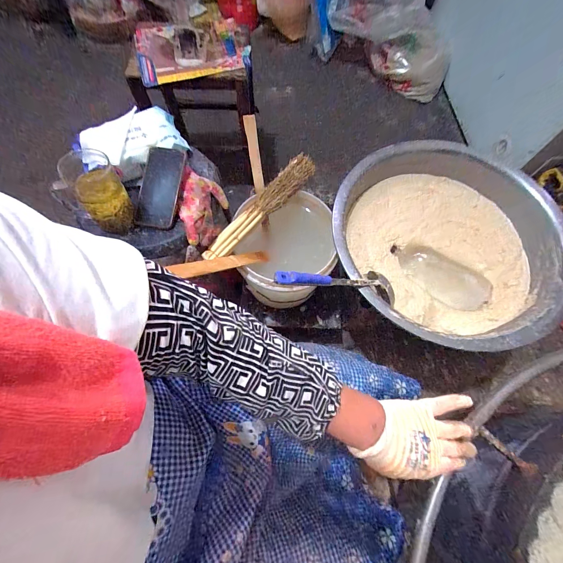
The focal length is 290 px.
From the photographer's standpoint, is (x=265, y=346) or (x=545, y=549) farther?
(x=545, y=549)

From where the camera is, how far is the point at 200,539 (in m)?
0.33

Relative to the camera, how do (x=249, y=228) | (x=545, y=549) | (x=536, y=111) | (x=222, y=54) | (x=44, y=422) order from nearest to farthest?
(x=44, y=422) < (x=545, y=549) < (x=249, y=228) < (x=222, y=54) < (x=536, y=111)

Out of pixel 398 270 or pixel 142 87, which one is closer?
pixel 398 270

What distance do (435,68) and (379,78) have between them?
0.24 metres

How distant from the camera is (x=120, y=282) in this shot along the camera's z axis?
207mm

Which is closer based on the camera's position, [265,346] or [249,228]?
[265,346]

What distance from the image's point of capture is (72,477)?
17.9 cm

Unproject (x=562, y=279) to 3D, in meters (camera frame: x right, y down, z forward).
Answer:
(0.614, -0.004, 0.630)

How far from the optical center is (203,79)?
82.6cm

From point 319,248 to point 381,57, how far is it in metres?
1.10

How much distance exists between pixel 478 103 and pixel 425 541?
1715 millimetres

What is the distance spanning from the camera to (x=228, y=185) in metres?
1.13

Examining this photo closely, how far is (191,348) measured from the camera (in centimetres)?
25.5

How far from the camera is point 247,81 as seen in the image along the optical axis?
0.84 metres

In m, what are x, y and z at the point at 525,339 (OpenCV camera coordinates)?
(0.486, 0.115, 0.573)

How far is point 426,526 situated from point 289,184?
0.62 meters

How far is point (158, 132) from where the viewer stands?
581 millimetres

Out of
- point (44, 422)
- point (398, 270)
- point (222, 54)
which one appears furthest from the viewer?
point (222, 54)

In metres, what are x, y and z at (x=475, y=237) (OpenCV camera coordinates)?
(0.502, -0.113, 0.745)

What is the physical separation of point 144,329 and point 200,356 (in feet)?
0.22

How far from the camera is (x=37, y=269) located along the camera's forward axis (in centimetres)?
16.9

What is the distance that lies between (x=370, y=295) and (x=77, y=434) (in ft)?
1.78
